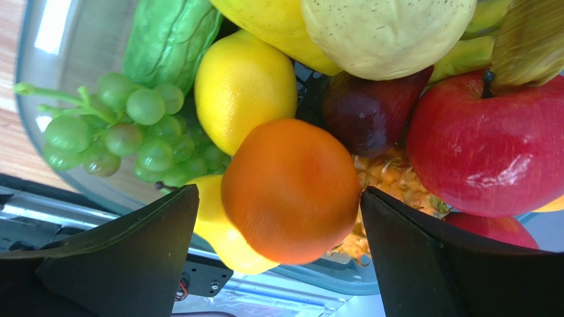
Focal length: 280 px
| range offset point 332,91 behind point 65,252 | 98 mm |
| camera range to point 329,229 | 132 mm |
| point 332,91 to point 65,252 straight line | 138 mm |
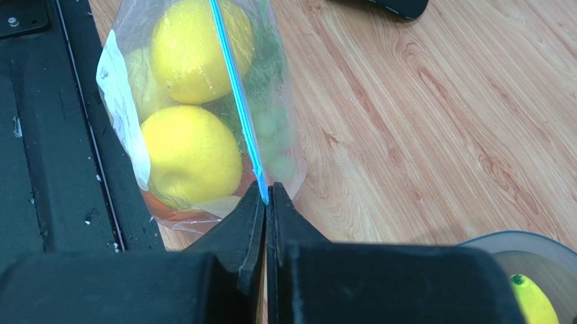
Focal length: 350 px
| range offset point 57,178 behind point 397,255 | 293 mm |
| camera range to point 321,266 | 34 mm |
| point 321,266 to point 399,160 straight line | 382 mm |
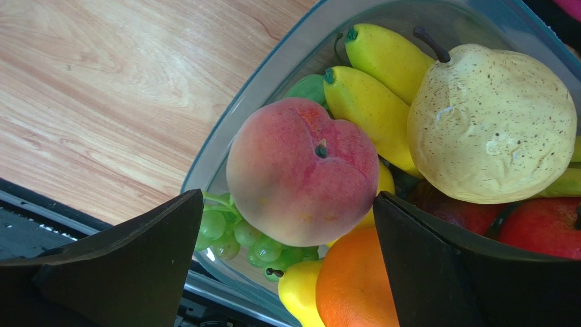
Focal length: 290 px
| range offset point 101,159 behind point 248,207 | 140 mm |
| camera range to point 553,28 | 199 mm |
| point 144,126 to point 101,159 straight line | 60 mm |
